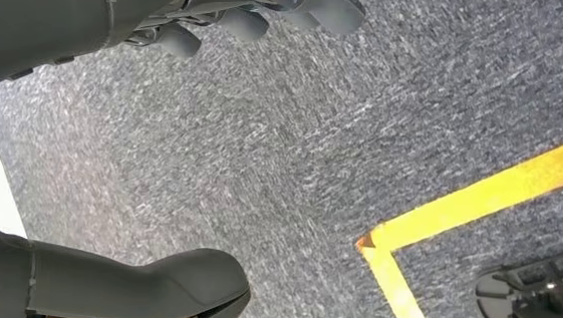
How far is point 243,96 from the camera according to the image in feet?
2.599

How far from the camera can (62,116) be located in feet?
3.711

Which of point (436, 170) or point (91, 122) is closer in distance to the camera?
point (436, 170)

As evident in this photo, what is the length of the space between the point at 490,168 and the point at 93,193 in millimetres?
925

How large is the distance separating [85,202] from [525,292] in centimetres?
100.7

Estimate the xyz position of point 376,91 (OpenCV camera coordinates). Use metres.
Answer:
(0.140, -0.101, 0.656)

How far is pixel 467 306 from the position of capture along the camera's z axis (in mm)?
637

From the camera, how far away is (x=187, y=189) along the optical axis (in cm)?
91.2

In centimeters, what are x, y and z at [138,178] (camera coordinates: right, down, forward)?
(-33.5, 4.5, 99.3)

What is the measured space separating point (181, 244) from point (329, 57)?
53.0 cm

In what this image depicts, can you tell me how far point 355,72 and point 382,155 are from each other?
133 mm

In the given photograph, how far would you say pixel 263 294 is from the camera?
0.846 metres

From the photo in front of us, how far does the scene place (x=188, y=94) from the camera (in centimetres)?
86.6

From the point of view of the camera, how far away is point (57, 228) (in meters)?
1.246

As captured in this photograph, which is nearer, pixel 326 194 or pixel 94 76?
pixel 326 194

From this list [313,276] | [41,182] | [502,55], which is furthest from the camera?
[41,182]

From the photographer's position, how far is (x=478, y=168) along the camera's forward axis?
599 mm

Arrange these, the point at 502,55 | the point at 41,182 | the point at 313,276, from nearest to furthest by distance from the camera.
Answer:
1. the point at 502,55
2. the point at 313,276
3. the point at 41,182

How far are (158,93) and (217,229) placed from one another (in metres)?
0.316

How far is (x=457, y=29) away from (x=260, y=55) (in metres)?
0.320

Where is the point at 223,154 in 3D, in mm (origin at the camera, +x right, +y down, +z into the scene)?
(-115, -8, 841)

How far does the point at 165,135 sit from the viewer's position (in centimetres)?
92.1

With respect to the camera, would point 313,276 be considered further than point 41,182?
No
